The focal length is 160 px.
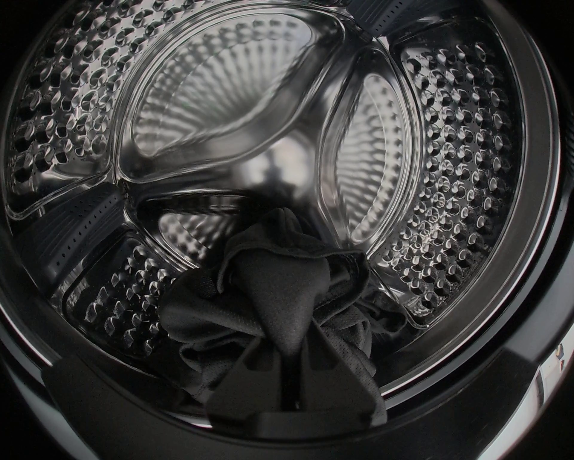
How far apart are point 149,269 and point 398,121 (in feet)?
1.550

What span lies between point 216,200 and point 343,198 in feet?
0.585

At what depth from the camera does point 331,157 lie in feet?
0.572

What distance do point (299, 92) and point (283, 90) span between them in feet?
0.055

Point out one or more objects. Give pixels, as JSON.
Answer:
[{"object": "drum", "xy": [454, 156]}]

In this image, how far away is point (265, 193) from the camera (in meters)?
0.176

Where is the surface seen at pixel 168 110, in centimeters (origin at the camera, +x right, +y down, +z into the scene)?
(-14.7, -14.9, 13.5)

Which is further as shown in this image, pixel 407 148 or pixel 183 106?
pixel 407 148

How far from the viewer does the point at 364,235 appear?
11.25 inches

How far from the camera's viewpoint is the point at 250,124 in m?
0.144

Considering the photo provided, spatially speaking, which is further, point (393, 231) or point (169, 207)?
point (393, 231)

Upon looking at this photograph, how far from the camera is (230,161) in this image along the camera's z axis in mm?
156

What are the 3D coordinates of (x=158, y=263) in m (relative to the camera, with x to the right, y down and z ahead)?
(-0.210, 0.056, 0.209)

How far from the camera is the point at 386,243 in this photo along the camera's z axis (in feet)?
0.896

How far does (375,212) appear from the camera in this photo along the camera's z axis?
272 mm

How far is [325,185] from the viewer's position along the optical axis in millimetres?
187

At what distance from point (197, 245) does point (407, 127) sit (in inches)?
16.15

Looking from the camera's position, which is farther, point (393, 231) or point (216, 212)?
point (393, 231)
